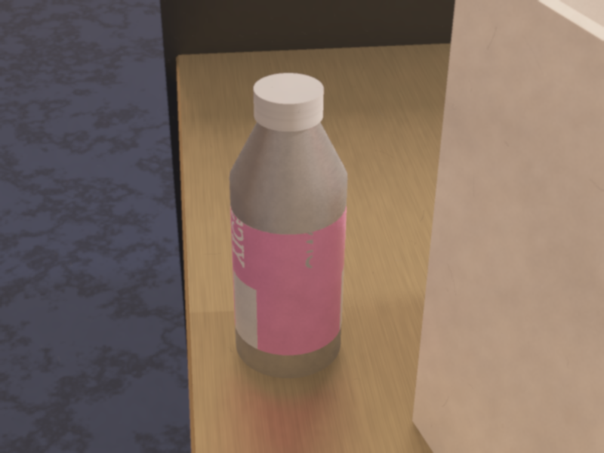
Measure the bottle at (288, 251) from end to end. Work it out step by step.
Real span ≈ 14.9 cm
Edge pixels: (288, 73), (288, 377)
Apparent span = 377 - 73 = 304 px
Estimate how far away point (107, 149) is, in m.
1.956
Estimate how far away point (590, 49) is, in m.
0.266
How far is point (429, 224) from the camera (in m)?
0.580
